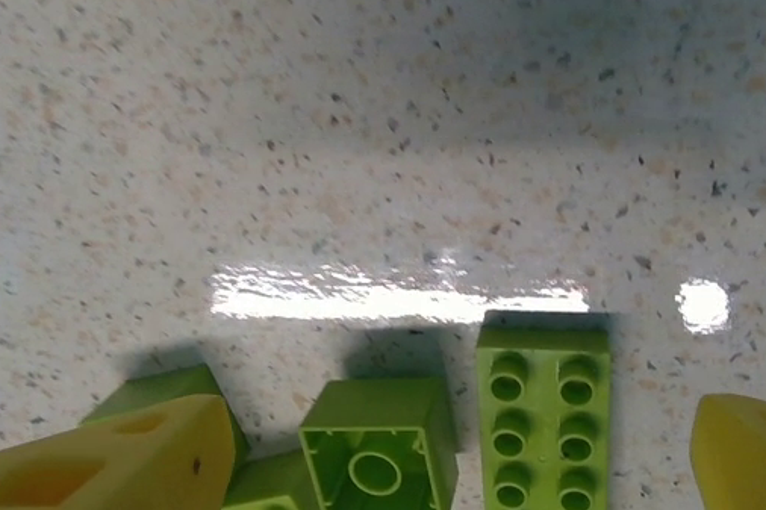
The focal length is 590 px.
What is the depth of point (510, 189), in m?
0.14
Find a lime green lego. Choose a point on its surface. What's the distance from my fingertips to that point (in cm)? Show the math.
Where the fingertips would meet: pixel (460, 424), depth ≈ 9.3 cm
Lime green lego: pixel (377, 436), depth ≈ 14.6 cm
Forward = object depth − fingertip depth = 14.6 − 9.3 = 5.3 cm
Right of the fingertips ≈ -2.0 cm
Down from the fingertips ≈ 2.3 cm
Distance = √(forward² + right² + down²) = √(5.3² + (-2.0)² + 2.3²) = 6.1 cm
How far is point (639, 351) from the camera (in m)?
0.14
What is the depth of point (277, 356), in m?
0.16
